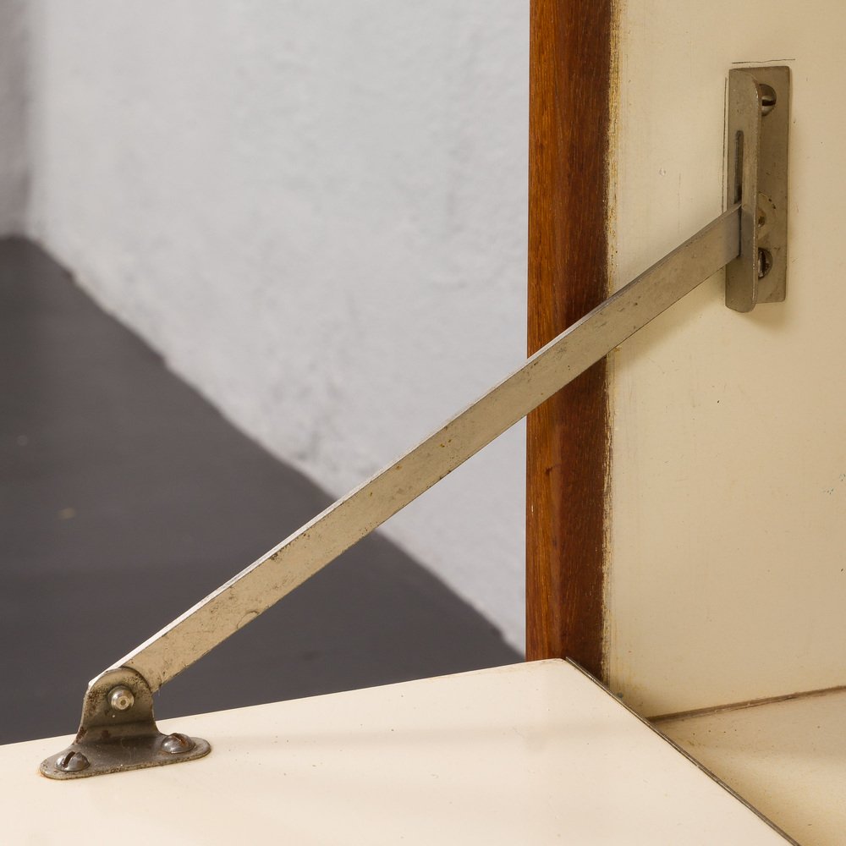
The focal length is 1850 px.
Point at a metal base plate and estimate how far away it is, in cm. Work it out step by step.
Position in the image: (758, 184)
Endpoints: (749, 310), (760, 68)
Size in the image = √((760 - 749)² + (310 - 68)²) = 242 px
Real size ≈ 6.7 cm
Depth = focal length × real size / size in the image = 1850 × 6.7 / 242 = 51.2 cm
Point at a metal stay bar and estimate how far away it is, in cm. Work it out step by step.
Position in the image: (381, 500)
Endpoints: (46, 774), (777, 68)
Size in the image = √((777 - 46)² + (774 - 68)²) = 1016 px
Real size ≈ 27.3 cm
Depth = focal length × real size / size in the image = 1850 × 27.3 / 1016 = 49.7 cm
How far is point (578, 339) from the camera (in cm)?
50.5
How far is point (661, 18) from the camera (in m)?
0.50
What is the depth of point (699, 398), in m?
0.53
